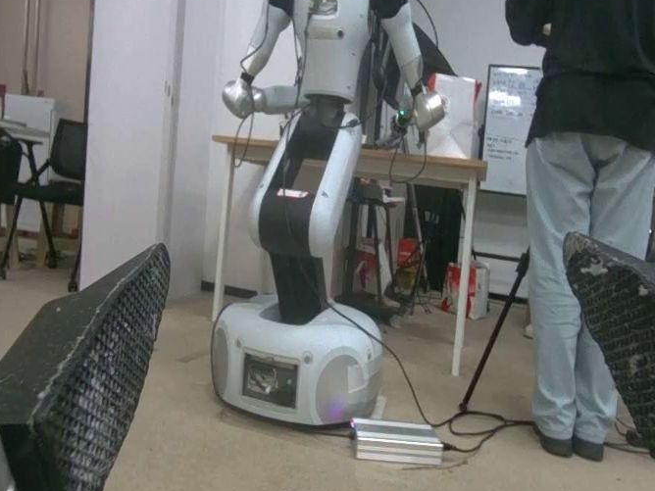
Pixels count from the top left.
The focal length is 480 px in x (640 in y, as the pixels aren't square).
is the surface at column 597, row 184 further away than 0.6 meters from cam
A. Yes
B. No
A. Yes
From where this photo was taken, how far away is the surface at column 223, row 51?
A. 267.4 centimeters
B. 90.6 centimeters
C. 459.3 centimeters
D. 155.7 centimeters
A. 267.4 centimeters
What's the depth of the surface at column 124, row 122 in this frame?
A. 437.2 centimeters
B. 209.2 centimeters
B. 209.2 centimeters
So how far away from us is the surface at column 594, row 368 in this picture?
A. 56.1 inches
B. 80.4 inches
A. 56.1 inches
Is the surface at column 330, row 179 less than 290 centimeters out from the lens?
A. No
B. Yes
B. Yes
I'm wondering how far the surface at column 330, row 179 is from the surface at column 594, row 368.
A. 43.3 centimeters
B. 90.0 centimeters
B. 90.0 centimeters
